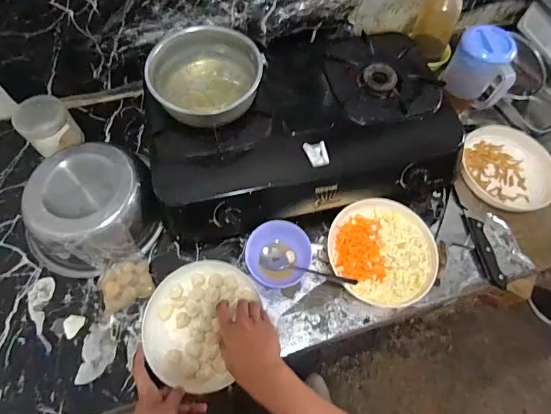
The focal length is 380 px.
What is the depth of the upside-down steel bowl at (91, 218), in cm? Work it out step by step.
Edges: (20, 212), (159, 213)
Actual span ≈ 24.5 cm
Span in the image = √((159 − 20)² + (213 − 212)²) = 139 px
Depth = focal length × actual span ÷ span in the image = 380 × 24.5 ÷ 139 = 67.0 cm
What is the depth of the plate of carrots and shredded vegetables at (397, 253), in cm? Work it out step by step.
Edges: (327, 254), (438, 254)
Actual span ≈ 20.0 cm
Span in the image = 438 − 327 = 111 px
Depth = focal length × actual span ÷ span in the image = 380 × 20.0 ÷ 111 = 68.5 cm
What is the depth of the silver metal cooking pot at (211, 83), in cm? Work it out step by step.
Edges: (143, 74), (263, 74)
Actual span ≈ 21.2 cm
Span in the image = 263 − 143 = 120 px
Depth = focal length × actual span ÷ span in the image = 380 × 21.2 ÷ 120 = 67.1 cm
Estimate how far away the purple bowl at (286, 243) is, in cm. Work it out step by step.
Edges: (277, 219), (277, 289)
Actual span ≈ 12.5 cm
Span in the image = 289 − 219 = 70 px
Depth = focal length × actual span ÷ span in the image = 380 × 12.5 ÷ 70 = 67.9 cm
